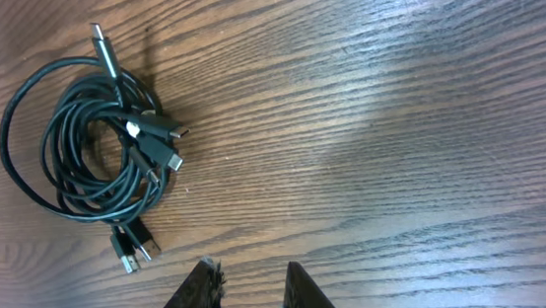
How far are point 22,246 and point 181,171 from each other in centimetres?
25.9

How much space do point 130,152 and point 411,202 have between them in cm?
16.1

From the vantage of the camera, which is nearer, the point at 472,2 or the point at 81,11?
the point at 472,2

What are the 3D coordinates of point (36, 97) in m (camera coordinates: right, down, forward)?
(-0.196, -0.047, 0.254)

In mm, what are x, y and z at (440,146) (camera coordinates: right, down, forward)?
(77, -3, 150)

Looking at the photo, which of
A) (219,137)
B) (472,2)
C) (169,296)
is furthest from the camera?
(169,296)

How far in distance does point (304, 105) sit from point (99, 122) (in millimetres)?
160

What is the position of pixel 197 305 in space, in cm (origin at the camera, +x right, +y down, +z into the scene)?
(-1.6, 3.2, 6.6)

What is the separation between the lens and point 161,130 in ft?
0.559

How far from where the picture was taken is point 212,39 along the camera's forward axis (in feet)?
0.589

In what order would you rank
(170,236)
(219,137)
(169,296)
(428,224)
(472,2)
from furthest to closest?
(169,296), (170,236), (219,137), (428,224), (472,2)

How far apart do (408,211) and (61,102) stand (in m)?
0.234

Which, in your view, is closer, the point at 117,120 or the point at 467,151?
the point at 467,151

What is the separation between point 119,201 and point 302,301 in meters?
0.182

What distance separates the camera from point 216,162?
0.201m

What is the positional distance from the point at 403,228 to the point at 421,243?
0.011 metres

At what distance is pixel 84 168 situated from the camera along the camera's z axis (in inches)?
9.06

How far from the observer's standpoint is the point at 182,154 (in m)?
0.210

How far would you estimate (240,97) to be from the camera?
0.182 m

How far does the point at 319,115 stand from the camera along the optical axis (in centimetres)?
16.8

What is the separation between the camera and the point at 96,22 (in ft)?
0.685

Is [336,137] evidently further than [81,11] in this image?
No

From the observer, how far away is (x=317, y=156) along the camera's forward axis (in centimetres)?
17.4
